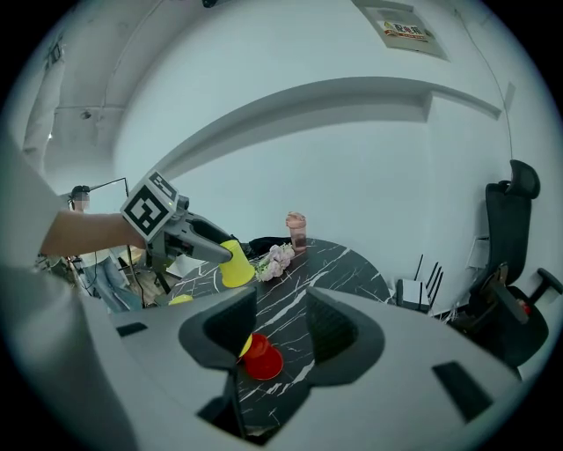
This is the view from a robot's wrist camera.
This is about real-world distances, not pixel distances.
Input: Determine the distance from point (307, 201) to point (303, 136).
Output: 0.355 m.
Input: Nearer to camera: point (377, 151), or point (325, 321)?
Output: Point (325, 321).
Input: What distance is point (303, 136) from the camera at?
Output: 0.623 m.
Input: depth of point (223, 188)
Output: 0.879 m.
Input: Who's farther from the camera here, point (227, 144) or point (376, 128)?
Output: Point (227, 144).
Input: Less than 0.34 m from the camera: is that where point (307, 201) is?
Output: No.
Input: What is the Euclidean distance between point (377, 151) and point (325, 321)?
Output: 0.771 m.
